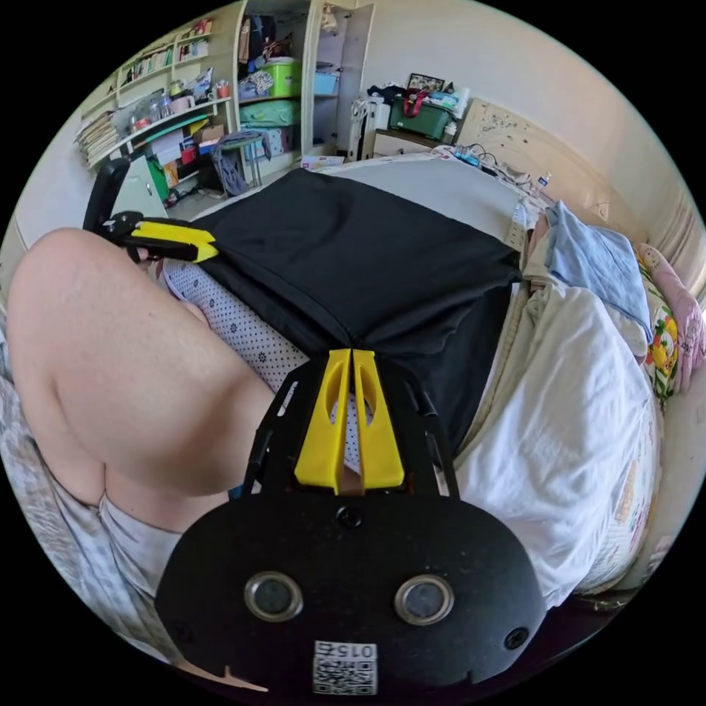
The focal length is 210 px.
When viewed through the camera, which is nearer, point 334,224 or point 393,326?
point 393,326

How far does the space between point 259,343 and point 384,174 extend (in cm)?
106.6

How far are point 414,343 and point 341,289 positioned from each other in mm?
161

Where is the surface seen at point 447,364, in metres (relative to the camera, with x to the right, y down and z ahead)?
(0.163, 0.019, 0.337)

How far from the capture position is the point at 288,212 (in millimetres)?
483

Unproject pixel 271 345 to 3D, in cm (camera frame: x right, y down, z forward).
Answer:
(-14.3, -1.3, 34.8)

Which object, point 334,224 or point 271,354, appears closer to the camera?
point 271,354

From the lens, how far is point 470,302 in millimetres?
381

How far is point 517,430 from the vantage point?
26.3 cm

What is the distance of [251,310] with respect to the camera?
0.36m

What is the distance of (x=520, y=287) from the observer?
0.51 m

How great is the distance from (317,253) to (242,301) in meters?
0.18

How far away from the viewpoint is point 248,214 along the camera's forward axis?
0.47 m

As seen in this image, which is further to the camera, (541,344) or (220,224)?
(220,224)

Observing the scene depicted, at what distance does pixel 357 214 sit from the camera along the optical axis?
49.3 cm

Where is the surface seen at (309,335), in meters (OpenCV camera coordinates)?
(-0.068, -0.028, 0.322)

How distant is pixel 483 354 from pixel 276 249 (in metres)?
0.48

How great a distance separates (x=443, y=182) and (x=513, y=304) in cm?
97.0

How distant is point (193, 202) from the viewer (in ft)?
7.41

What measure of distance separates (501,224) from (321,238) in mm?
878

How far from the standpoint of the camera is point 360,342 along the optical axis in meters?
0.32
